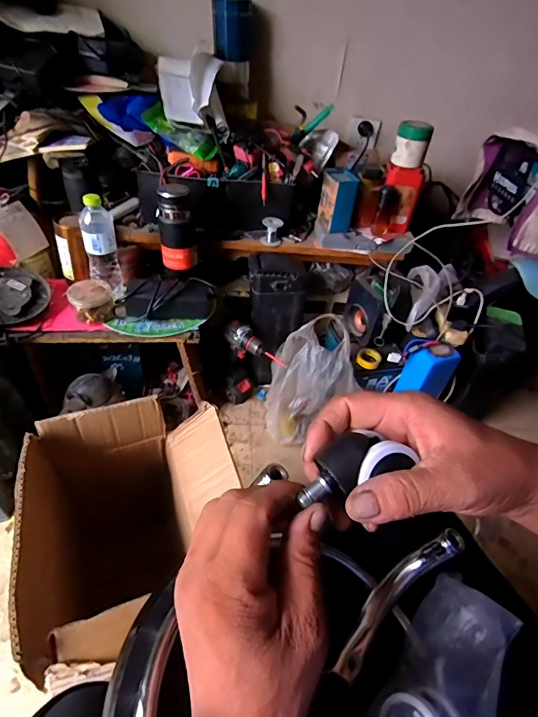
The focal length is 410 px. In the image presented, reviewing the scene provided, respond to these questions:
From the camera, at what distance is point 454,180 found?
5.211 feet

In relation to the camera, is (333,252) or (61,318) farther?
(333,252)

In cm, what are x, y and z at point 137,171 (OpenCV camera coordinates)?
(-29.9, -42.5, 92.2)

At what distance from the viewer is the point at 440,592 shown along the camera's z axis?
1.250 ft

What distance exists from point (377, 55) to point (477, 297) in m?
0.892

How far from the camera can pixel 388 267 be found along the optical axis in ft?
3.125

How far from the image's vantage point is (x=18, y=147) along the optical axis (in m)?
0.840

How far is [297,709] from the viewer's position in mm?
202

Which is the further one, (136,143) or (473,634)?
(136,143)

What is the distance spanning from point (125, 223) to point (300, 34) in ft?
2.099

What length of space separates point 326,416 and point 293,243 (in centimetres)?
81.2

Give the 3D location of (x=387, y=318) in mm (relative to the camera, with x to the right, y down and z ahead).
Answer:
(275, -94, 946)

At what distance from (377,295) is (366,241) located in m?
0.151

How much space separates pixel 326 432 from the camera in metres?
0.269

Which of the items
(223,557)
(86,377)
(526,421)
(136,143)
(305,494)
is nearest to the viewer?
(223,557)

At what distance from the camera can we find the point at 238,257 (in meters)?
1.056

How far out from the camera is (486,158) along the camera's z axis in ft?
3.436

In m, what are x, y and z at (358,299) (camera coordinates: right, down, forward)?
(0.225, -0.148, 1.020)

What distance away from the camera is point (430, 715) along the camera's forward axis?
0.273 m

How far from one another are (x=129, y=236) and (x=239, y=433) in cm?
55.5

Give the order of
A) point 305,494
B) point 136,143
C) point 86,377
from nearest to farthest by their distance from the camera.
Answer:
1. point 305,494
2. point 86,377
3. point 136,143

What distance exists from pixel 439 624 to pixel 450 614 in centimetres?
1.4
